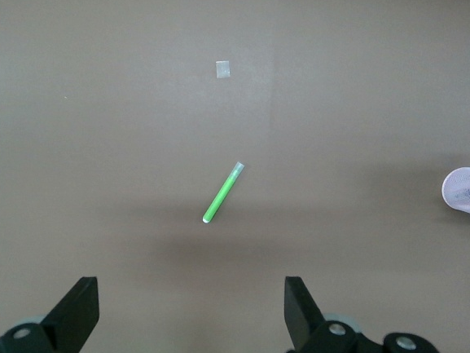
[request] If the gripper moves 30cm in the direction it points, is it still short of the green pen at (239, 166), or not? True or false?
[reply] True
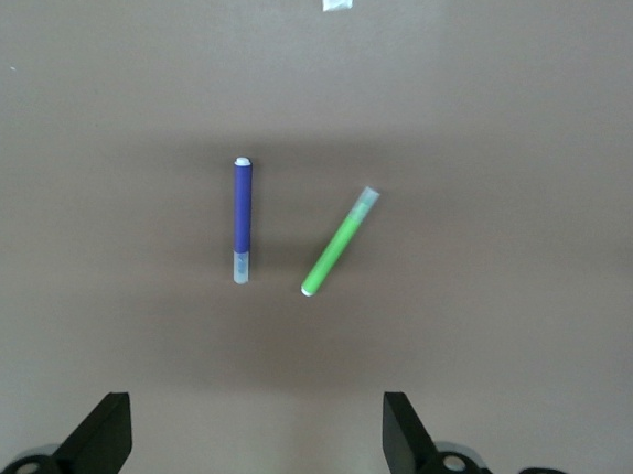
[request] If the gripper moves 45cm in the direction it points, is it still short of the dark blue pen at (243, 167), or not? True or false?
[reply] False
